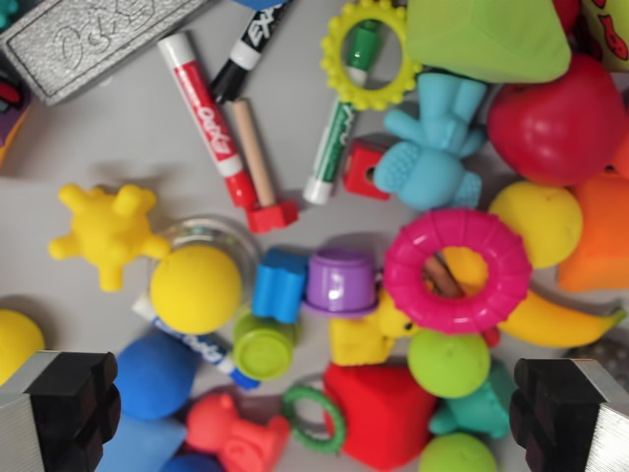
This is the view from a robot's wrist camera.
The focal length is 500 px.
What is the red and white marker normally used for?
Writing on a whiteboard
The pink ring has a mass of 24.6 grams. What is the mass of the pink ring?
24.6 grams
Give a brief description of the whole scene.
Many colorful toys and balls are scattered over a grey surface, along with several markers. Rings, small cups and a toy banana are among them. Two dark gripper fingers reach in from the lower left and lower right.
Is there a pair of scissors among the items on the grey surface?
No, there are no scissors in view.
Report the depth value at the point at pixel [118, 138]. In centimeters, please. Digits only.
34.9
